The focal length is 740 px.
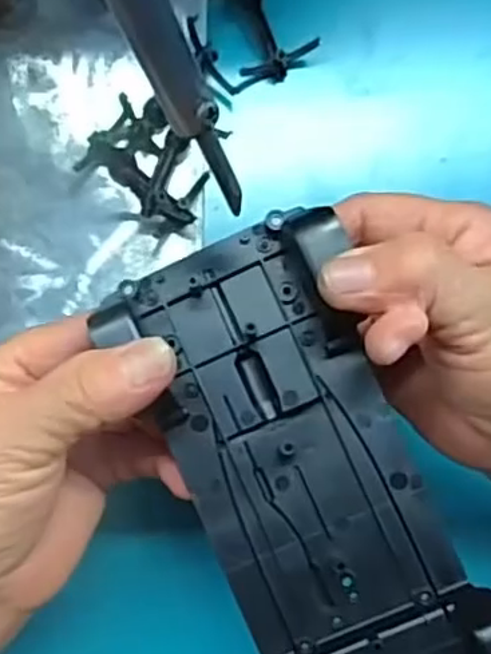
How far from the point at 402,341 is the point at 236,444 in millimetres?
61

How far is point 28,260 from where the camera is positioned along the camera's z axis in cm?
30.9

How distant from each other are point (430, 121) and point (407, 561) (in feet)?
0.66

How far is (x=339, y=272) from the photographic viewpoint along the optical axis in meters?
0.22

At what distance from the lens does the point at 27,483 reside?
211 mm

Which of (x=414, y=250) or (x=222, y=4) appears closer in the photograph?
(x=414, y=250)

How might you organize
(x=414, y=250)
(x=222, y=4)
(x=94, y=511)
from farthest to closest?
(x=222, y=4)
(x=94, y=511)
(x=414, y=250)

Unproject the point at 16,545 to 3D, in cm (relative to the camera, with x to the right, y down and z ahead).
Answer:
(-7.0, 6.7, 21.6)

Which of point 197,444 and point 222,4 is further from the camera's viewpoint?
point 222,4

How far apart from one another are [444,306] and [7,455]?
0.13m

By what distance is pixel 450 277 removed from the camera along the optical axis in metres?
0.22

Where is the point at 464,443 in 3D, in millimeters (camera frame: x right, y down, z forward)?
(73, 40, 257)

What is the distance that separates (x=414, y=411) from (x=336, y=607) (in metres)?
0.08

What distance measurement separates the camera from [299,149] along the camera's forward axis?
1.121ft

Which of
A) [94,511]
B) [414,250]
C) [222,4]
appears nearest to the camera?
[414,250]

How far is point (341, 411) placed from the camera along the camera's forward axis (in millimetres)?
239

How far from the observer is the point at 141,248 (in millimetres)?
314

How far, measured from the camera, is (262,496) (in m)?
0.23

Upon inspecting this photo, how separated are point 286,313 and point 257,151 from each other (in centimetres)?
12.0

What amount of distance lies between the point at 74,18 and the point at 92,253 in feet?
0.31

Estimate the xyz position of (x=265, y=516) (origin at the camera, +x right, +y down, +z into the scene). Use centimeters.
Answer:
(0.6, 6.1, 23.4)

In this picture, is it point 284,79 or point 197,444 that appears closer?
point 197,444

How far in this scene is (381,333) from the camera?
21.5 centimetres
